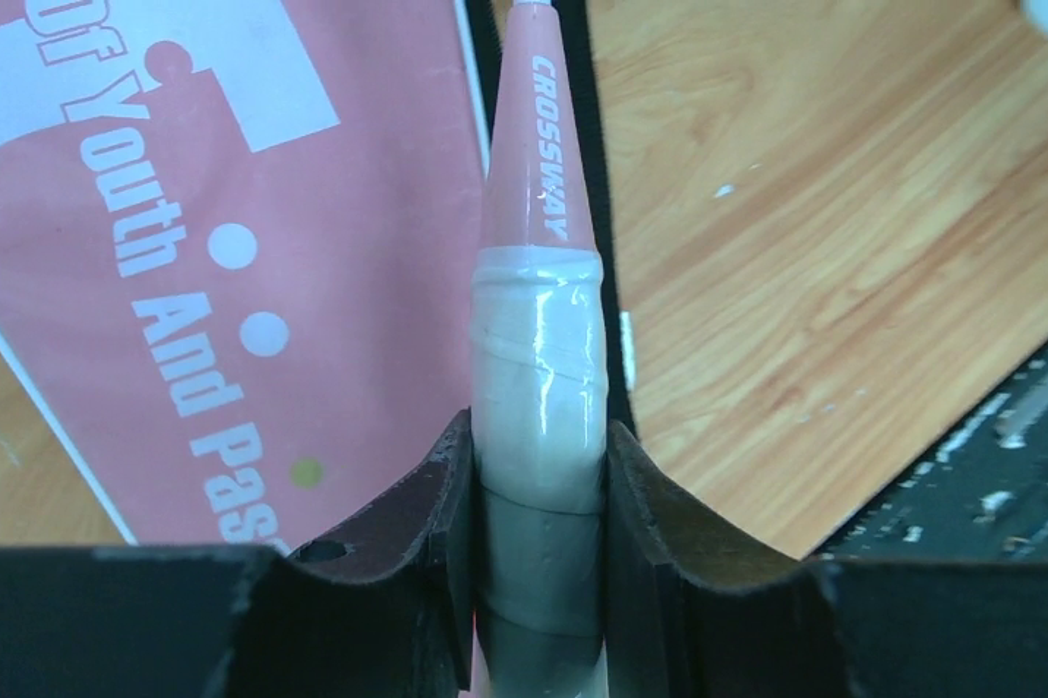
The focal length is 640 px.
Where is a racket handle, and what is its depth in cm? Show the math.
Pixel: (542, 344)
Opposite edges: (472, 352), (605, 350)
Size in pixels = sqrt((605 - 472)^2 + (352 - 350)^2) = 133 px
Real size: about 2.5 cm
Depth = focal length * real size / size in pixels = 640 * 2.5 / 133 = 12.0 cm
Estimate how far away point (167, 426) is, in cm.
16.7
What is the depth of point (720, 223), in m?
0.231
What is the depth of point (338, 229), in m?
0.170
